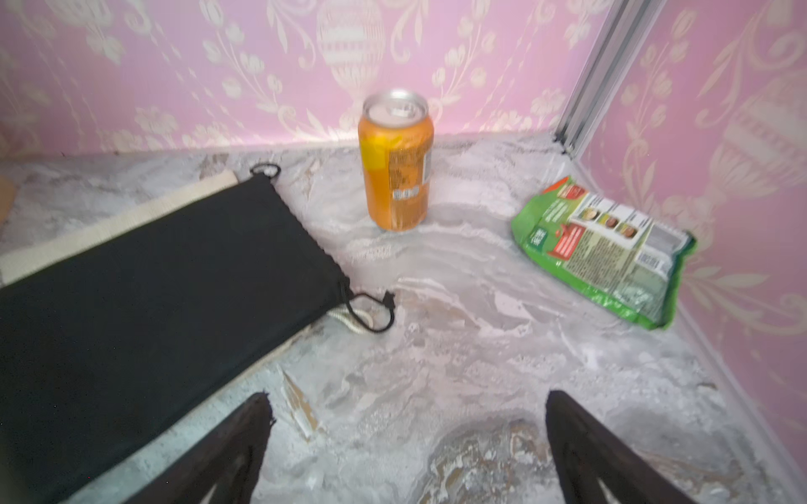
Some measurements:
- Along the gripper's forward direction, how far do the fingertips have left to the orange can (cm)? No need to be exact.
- ~17 centimeters
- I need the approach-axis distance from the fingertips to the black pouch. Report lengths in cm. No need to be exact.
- ~14 centimeters
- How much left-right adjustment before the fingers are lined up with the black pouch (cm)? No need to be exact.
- left 23 centimeters
